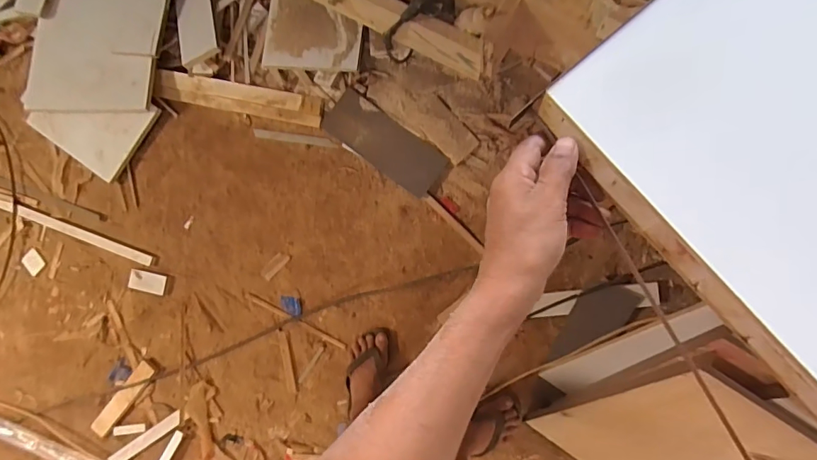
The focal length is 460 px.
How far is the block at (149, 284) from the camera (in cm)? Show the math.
Opposite edges: (129, 277), (166, 286)
True span ≈ 9.9 cm
Apparent span = sqrt((166 - 129)^2 + (286 - 277)^2) = 38 px
Distance = focal length * true span / apparent span = 460 * 9.9 / 38 = 119.8 cm
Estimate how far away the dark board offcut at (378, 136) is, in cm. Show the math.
Opposite edges: (332, 107), (439, 183)
True span ≈ 32.6 cm
Apparent span = sqrt((439 - 332)^2 + (183 - 107)^2) = 131 px
Distance = focal length * true span / apparent span = 460 * 32.6 / 131 = 114.5 cm
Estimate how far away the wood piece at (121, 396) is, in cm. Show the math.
Opposite edges: (151, 364), (96, 434)
True span ≈ 22.8 cm
Apparent span = sqrt((151 - 96)^2 + (434 - 364)^2) = 89 px
Distance = focal length * true span / apparent span = 460 * 22.8 / 89 = 117.8 cm
